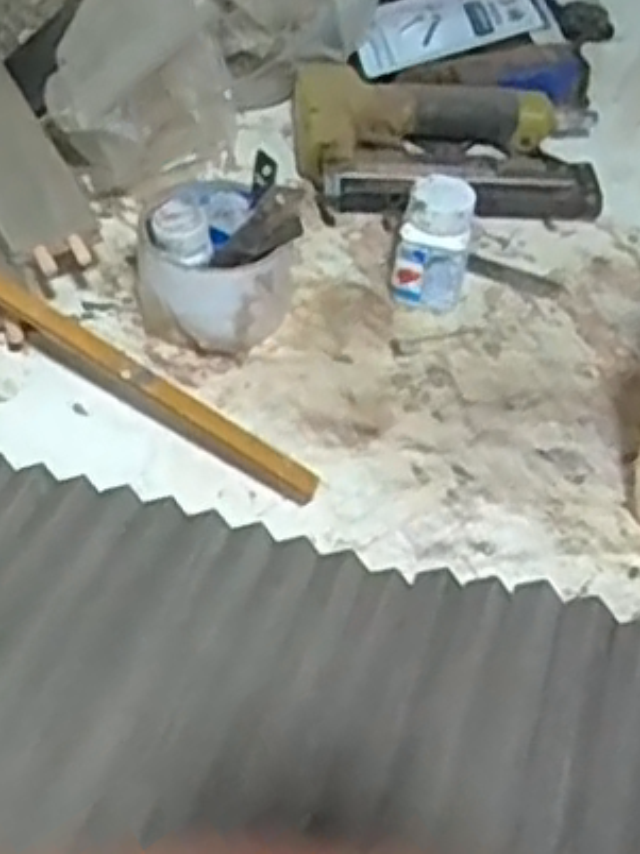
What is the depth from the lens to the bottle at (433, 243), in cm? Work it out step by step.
Opposite edges: (445, 174), (417, 309)
Real span parallel to the image plane ≈ 7.7 cm
Span in the image = √((445 − 417)² + (309 − 174)²) = 138 px
Focal length ≈ 1230 px
Distance from the camera = focal length × real span ÷ span in the image = 1230 × 7.7 ÷ 138 = 68.6 cm
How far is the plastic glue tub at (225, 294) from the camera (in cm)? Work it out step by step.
Opposite edges: (217, 180), (217, 354)
Real span parallel to the image plane ≈ 9.6 cm
Span in the image = 354 − 180 = 174 px
Distance from the camera = focal length × real span ÷ span in the image = 1230 × 9.6 ÷ 174 = 67.9 cm
